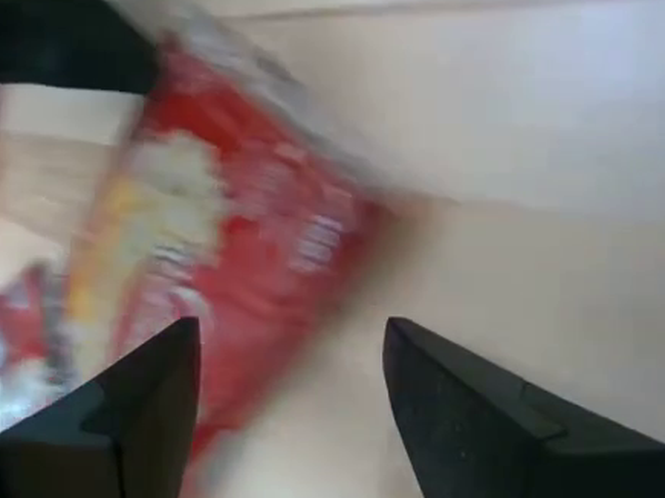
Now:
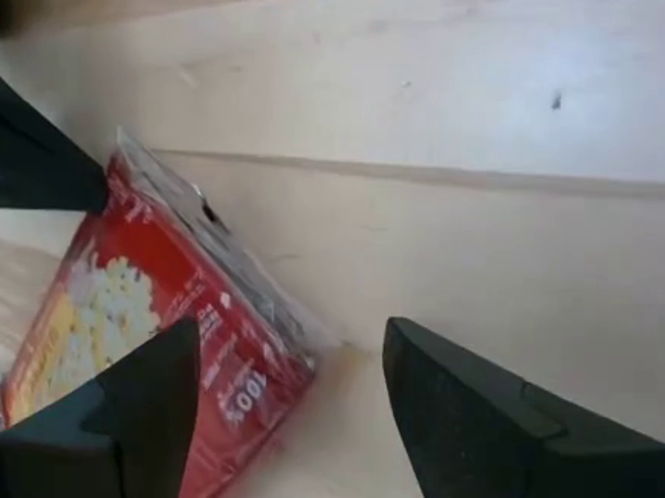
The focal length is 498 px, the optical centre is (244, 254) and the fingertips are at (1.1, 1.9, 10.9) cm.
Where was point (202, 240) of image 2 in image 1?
[264, 101]
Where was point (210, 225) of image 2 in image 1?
[275, 84]
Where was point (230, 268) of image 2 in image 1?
[294, 122]
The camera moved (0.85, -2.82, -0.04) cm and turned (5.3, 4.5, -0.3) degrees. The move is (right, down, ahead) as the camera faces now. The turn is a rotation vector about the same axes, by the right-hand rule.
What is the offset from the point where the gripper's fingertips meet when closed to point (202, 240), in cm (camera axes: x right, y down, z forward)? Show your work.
Match in image 1: (264, 101)
Lens distortion: small
Without the rotation = (264, 101) rotated by (-5.3, -4.5, 0.3) degrees = (225, 150)
Disparity in y = 150 - 240 = -90 px
Pixels from centre = 150 - 254 = -104 px
Depth = (focal length * move down - pixels from centre * move ahead) / disparity = (498 * (-2.82) - (-104) * (-0.04)) / (-90) = (-1404.36 - 4.16) / (-90) = -1408.52 / (-90) = 15.7 cm
Right of the camera = (x - centre x) * depth / focal length = (202 - 244) * 15.7 / 498 = -1.3 cm
Down from the camera = (y - centre y) * depth / focal length = (240 - 254) * 15.7 / 498 = -0.4 cm
Offset = (right, down, depth) - fingertips = (-1.3, -0.4, 15.7) - (1.1, 1.9, 10.9) = (-2.4, -2.3, 4.8) cm
Between the fingers? no
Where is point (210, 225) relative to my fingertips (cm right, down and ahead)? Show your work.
Match in image 1: (275, 84)
Lens distortion: small
Without the rotation = (275, 84) rotated by (-5.3, -4.5, 0.3) degrees = (236, 134)
Disparity in y = 134 - 225 = -91 px
Pixels from centre = 134 - 254 = -120 px
Depth = (focal length * move down - pixels from centre * move ahead) / disparity = (498 * (-2.82) - (-120) * (-0.04)) / (-91) = (-1404.36 - 4.8) / (-91) = -1409.16 / (-91) = 15.5 cm
Right of the camera = (x - centre x) * depth / focal length = (210 - 244) * 15.5 / 498 = -1.1 cm
Down from the camera = (y - centre y) * depth / focal length = (225 - 254) * 15.5 / 498 = -0.9 cm
Offset = (right, down, depth) - fingertips = (-1.1, -0.9, 15.5) - (1.1, 1.9, 10.9) = (-2.2, -2.8, 4.6) cm
Between the fingers? no
